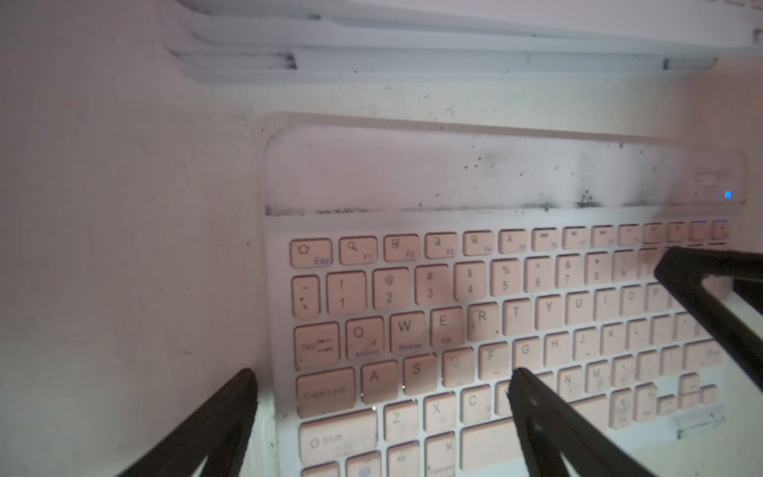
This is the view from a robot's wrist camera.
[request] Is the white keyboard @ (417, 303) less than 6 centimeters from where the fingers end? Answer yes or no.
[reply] yes
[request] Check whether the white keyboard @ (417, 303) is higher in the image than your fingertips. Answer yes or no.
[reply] yes
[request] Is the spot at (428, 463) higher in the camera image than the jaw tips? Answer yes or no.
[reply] no
